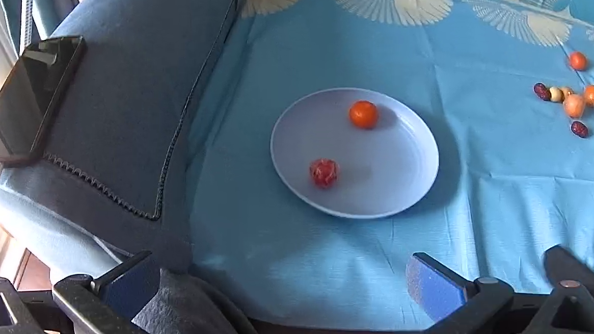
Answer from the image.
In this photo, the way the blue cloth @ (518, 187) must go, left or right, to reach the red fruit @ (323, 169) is left.
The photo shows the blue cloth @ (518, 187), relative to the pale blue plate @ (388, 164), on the right.
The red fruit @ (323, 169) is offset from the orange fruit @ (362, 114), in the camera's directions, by 5 cm left, 7 cm down and 5 cm back.
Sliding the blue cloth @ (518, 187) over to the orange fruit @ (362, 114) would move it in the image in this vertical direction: up.
